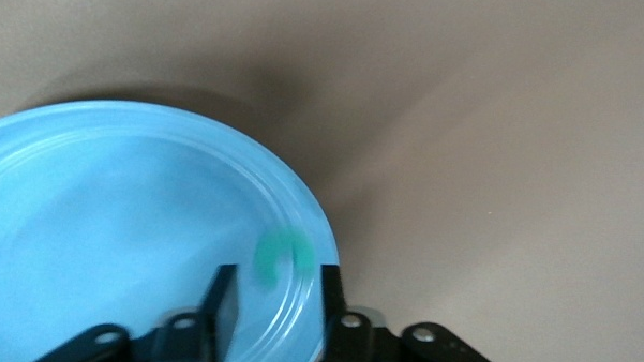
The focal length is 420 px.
### whats the distance to the blue plate located at (96, 191) from the gripper fingers
(A) 9.1 centimeters (B) 5.6 centimeters
A

